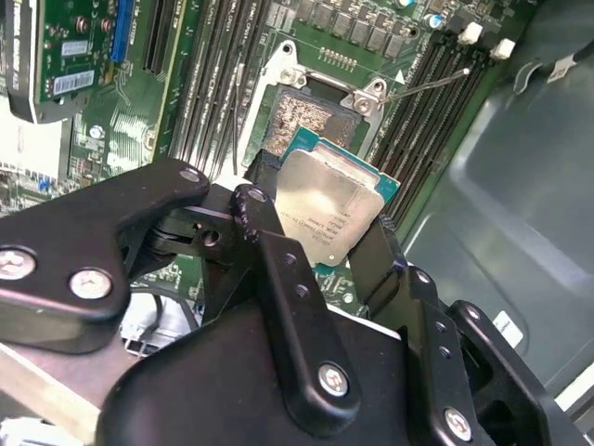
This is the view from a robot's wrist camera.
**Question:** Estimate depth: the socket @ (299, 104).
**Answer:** 21.4cm.

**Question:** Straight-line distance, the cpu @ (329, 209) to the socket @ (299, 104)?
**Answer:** 9.5cm.

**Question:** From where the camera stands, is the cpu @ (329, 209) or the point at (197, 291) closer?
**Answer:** The cpu @ (329, 209).

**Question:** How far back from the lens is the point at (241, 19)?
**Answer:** 19.5cm.

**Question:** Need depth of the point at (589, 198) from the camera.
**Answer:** 14.0cm.

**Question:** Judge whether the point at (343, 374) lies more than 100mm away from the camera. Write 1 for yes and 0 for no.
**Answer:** 0

